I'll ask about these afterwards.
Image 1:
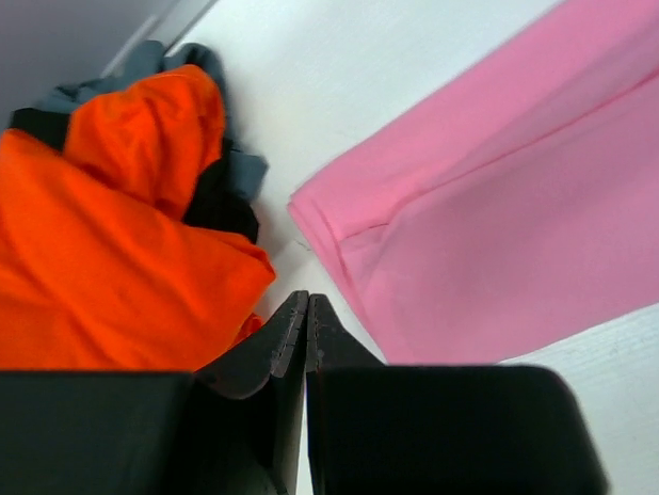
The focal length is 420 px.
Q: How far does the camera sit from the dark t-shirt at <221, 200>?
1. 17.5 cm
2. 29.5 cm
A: 2
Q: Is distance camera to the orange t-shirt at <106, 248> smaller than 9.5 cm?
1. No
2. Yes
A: 1
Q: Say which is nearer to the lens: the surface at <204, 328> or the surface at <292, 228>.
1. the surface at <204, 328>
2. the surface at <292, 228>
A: 1
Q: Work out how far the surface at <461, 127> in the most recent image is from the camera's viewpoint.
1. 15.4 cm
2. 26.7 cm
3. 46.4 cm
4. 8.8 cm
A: 2
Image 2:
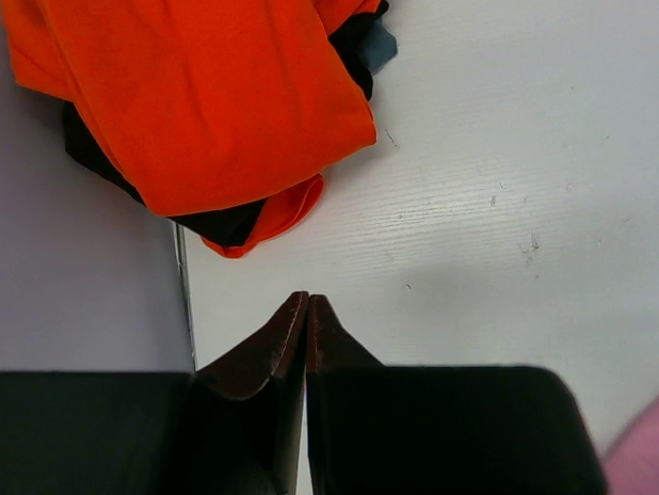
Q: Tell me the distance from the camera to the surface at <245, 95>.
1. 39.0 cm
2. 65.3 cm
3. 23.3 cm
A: 3
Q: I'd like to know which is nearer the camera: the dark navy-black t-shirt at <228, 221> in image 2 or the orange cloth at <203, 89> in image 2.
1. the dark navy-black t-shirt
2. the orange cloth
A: 2
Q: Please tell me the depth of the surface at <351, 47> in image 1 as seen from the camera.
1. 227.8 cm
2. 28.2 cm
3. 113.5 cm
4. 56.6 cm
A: 2
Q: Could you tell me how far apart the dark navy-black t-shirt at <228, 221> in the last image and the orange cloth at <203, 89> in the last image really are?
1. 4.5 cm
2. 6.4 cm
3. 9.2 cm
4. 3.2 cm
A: 3
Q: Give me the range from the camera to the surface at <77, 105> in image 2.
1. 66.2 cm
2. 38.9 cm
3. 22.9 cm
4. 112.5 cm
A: 3
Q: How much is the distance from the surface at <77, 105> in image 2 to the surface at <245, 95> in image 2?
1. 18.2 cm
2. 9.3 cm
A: 2
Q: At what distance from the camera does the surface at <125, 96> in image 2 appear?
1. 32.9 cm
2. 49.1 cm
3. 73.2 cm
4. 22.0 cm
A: 4
